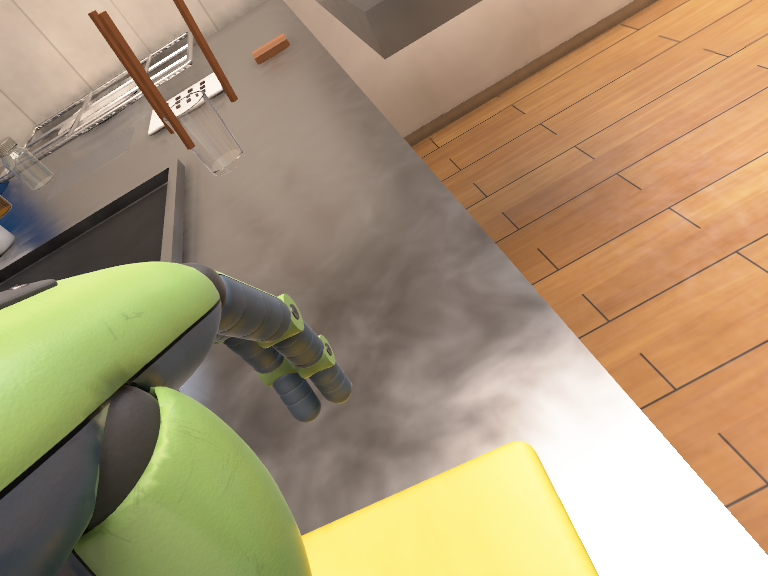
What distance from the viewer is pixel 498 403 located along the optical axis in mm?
268

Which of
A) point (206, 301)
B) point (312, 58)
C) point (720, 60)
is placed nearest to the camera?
point (206, 301)

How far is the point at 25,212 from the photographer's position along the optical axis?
91.8cm

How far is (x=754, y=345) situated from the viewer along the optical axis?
110.1 cm

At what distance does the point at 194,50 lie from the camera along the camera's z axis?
1.233 metres

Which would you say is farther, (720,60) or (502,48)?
(502,48)

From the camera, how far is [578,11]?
7.019 feet

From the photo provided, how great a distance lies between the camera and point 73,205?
0.821 m

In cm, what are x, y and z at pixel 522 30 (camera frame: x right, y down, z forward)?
(60.3, -112.1, 211.7)

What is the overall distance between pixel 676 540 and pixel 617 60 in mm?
2295

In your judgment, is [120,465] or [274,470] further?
[274,470]

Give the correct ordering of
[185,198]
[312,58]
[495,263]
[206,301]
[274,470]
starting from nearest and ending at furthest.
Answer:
[206,301] < [274,470] < [495,263] < [185,198] < [312,58]

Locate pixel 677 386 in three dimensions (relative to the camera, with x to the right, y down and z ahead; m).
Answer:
(0.672, 0.225, 1.113)

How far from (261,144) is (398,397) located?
0.469m

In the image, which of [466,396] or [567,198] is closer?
[466,396]

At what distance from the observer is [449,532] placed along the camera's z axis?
206mm

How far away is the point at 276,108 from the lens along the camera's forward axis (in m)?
0.714

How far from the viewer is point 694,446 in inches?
40.27

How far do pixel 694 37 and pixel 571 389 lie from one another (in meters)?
2.269

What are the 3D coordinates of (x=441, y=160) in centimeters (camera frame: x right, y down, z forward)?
(25.0, -55.3, 211.1)

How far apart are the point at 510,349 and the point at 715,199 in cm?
144.3

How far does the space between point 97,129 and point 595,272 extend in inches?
52.75

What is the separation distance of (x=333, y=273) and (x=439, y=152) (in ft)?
6.144
